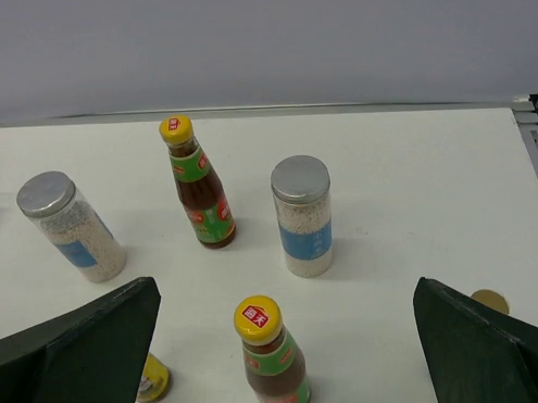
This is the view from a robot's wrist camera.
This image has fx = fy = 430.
From the end effector fingertips to the tiny yellow-labelled bottle it is 0.323 m.
